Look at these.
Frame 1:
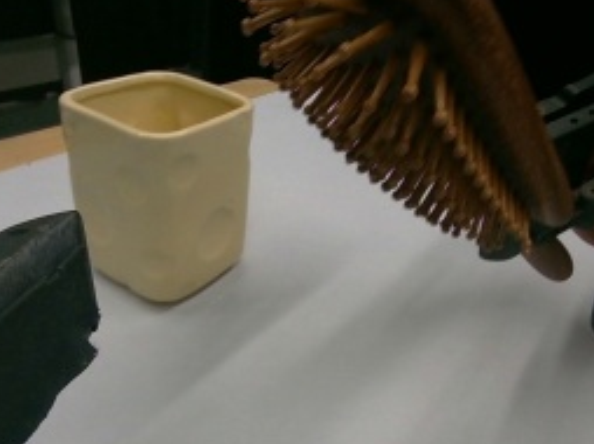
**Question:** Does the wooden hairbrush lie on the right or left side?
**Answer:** Right.

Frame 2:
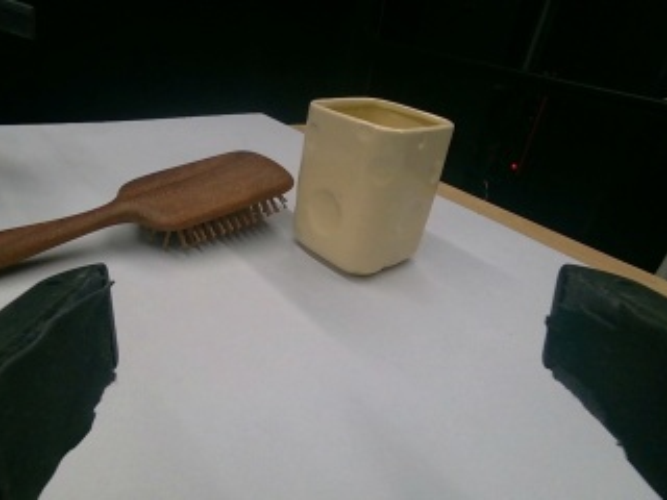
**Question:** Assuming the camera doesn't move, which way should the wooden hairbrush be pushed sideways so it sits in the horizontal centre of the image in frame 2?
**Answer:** Right.

